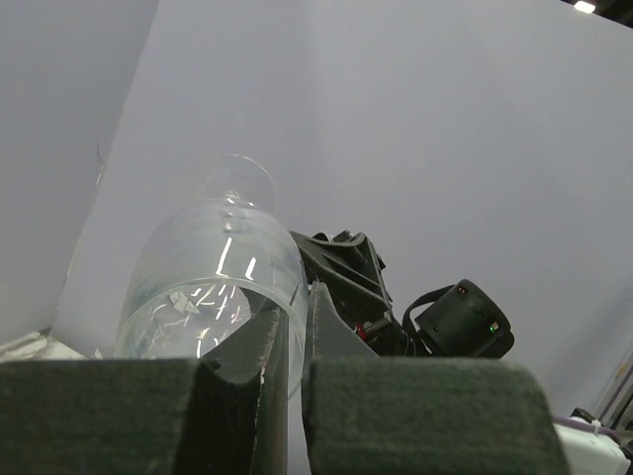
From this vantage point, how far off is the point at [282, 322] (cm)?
10 centimetres
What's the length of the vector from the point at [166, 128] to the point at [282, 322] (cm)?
74 centimetres
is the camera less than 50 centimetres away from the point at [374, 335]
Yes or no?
yes
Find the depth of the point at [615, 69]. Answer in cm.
59 centimetres
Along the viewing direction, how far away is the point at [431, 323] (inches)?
12 inches
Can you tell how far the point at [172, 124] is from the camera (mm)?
740 millimetres
